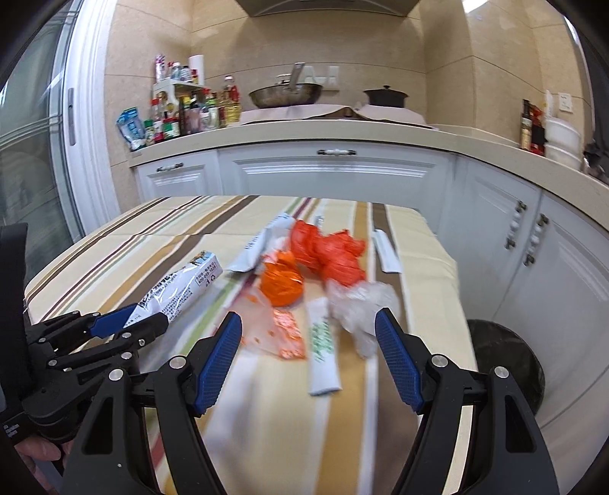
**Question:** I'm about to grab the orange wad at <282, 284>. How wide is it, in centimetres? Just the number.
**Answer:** 4.1

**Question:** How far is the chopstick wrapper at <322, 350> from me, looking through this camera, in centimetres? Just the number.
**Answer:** 15.9

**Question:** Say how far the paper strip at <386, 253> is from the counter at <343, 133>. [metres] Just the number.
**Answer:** 0.494

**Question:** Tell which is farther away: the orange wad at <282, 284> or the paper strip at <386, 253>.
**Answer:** paper strip

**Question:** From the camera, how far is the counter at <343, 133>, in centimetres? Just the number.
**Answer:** 61.9

